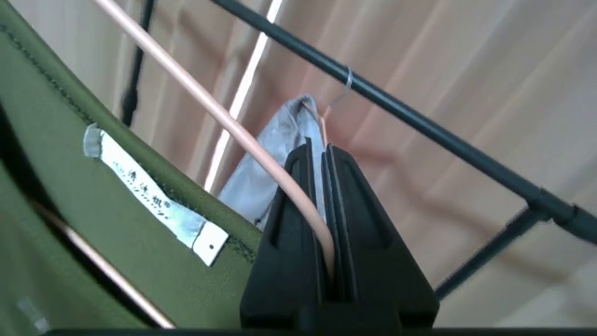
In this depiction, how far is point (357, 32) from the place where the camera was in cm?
59.6

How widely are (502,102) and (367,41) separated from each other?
0.274 metres

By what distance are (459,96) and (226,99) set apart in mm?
533

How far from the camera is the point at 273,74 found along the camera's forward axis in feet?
2.332

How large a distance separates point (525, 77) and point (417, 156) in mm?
225

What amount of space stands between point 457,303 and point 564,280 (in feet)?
0.694

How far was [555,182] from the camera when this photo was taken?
545mm

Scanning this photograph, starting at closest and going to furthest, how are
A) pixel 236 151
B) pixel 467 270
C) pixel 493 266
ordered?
pixel 467 270, pixel 493 266, pixel 236 151

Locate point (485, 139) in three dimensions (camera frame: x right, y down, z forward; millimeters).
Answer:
(363, -61, 590)

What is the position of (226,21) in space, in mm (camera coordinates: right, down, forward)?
(-179, -371, 751)

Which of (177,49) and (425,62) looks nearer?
(425,62)

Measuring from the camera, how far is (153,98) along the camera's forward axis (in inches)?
37.97

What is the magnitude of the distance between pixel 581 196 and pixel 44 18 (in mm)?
1551

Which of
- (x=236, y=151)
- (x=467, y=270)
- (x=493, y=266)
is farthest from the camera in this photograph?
(x=236, y=151)

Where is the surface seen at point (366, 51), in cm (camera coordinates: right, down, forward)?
(13.6, -23.9, 61.1)

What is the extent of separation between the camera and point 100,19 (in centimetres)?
92.6

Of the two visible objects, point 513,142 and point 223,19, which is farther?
point 223,19

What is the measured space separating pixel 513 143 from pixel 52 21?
1.367 m

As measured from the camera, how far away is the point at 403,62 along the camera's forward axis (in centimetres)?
60.2

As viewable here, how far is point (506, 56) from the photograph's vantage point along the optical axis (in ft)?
1.692

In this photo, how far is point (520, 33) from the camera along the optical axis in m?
0.495

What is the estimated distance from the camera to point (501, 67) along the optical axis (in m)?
0.526
